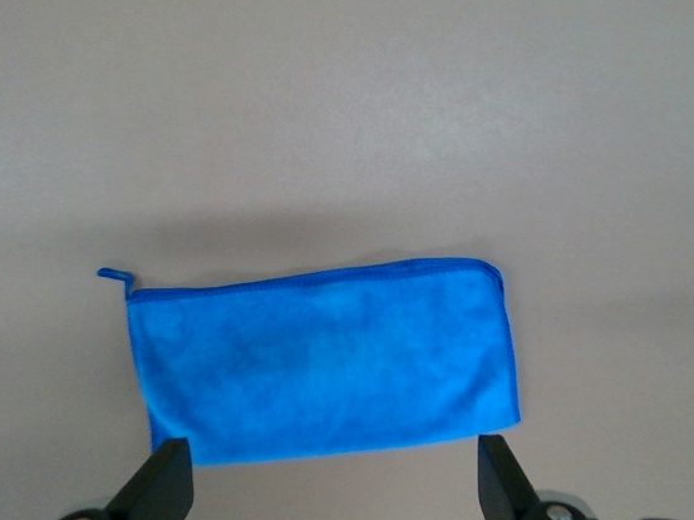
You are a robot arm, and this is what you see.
What distance separates point <148, 140> from the camera? 34.8 cm
What is the distance between the camera and point <339, 478>? 38.8 cm
Checking: how far is point <220, 186> from my camera right now? 35.3 cm
How far does point <256, 462> lie from the point of view of this shot? 38.5 cm
What's the distance from my viewpoint to point <161, 514>? 12.8 cm
What's the z-distance of point <165, 286> from the camera? 36.6 cm
What's the depth to point <667, 441>? 37.3 cm
